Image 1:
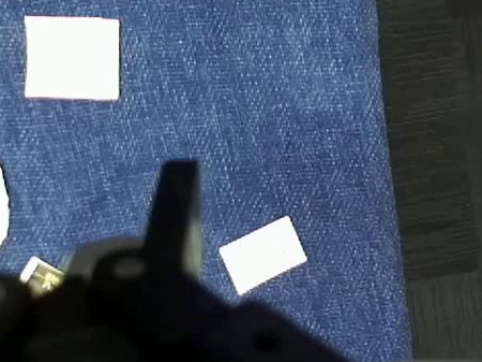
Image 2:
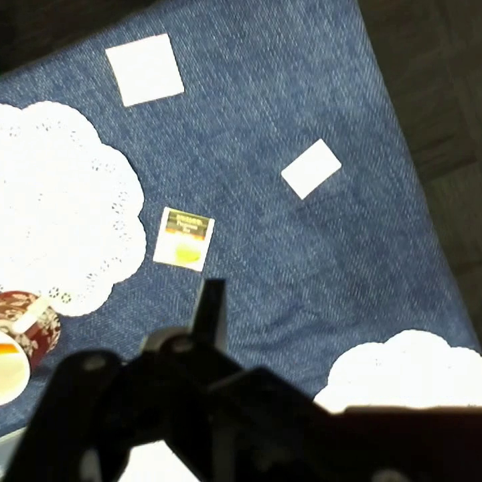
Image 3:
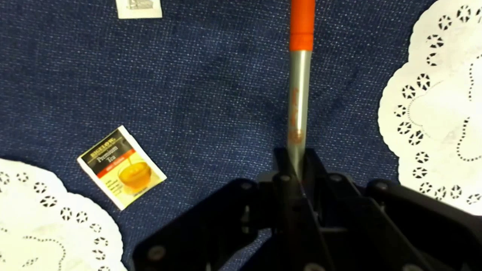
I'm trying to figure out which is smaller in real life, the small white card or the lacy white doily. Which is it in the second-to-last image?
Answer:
The small white card.
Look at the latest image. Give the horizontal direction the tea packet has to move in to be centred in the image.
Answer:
Right.
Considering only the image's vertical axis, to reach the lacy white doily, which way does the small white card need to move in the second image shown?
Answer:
Down.
